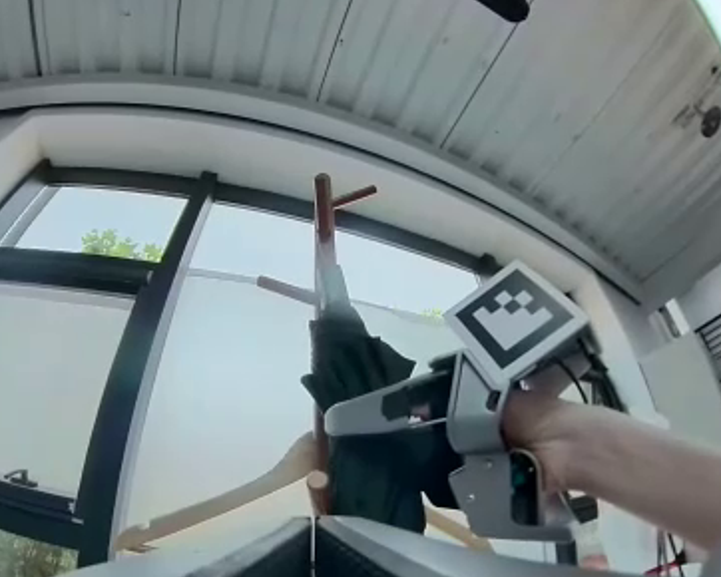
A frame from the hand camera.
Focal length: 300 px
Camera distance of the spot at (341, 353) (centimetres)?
~26 centimetres
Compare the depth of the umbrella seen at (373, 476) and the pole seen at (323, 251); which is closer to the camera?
The umbrella
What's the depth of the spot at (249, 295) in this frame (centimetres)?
~112 centimetres
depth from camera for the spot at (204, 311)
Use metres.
~1.00 metres
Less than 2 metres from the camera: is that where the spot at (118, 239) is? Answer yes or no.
Yes
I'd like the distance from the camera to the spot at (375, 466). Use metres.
~0.19 metres
